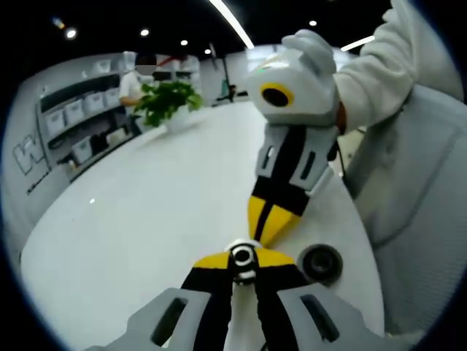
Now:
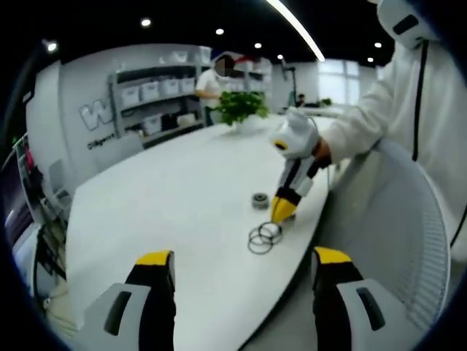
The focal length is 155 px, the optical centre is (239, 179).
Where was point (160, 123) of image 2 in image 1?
[89, 147]
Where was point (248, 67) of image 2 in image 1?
[175, 67]
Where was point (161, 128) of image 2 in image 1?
[92, 152]
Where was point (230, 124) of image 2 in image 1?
[157, 125]
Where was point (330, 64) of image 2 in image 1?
[260, 51]
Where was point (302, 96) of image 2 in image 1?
[233, 86]
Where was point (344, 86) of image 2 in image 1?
hidden
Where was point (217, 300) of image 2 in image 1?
out of view
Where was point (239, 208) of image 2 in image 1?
hidden
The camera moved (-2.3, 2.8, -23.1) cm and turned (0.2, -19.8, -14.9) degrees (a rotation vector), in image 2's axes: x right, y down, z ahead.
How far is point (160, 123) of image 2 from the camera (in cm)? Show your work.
Match in image 1: (89, 147)
Lens distortion: too large to triangulate
Depth by eye ≈ 217.0 cm
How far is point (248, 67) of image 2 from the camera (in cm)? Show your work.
Match in image 1: (175, 67)
Lens distortion: too large to triangulate
Depth by eye ≈ 307.3 cm
